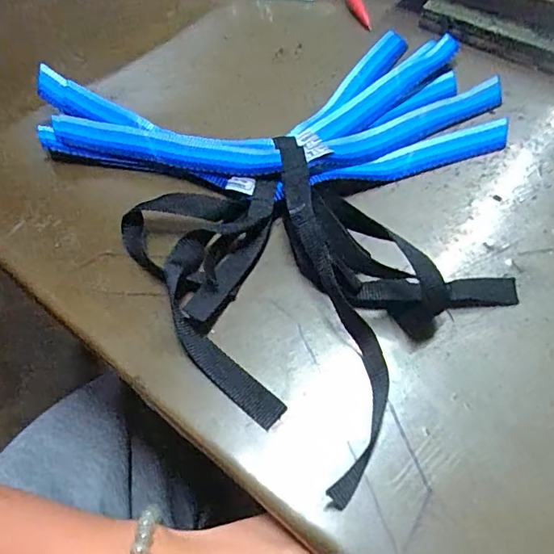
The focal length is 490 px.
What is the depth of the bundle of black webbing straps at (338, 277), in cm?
29.7
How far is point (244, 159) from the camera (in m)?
0.358
